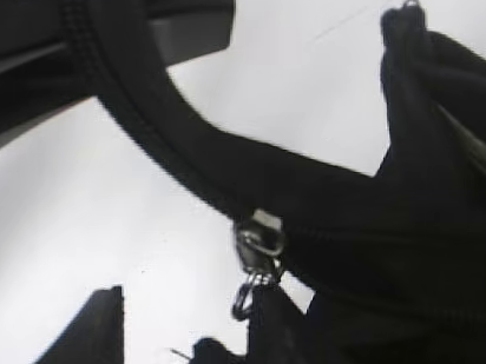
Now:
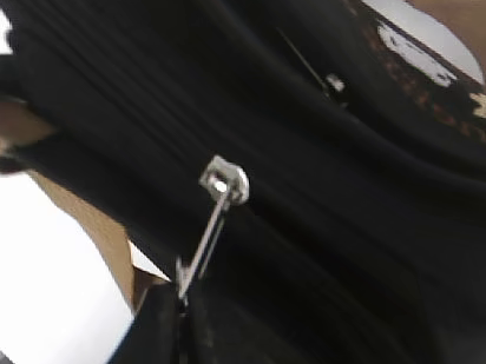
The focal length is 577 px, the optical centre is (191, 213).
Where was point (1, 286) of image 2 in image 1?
out of view
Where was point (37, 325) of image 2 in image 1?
out of view
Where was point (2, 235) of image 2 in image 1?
out of view
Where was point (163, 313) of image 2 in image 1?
on the gripper
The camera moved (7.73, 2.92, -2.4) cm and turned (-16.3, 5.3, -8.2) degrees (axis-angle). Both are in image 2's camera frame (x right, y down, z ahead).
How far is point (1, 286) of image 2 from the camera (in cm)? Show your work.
In image 1: out of view, so can't triangulate
Depth ≈ 37.9 cm
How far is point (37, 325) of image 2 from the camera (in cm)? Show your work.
In image 1: out of view, so can't triangulate
Depth ≈ 37.2 cm
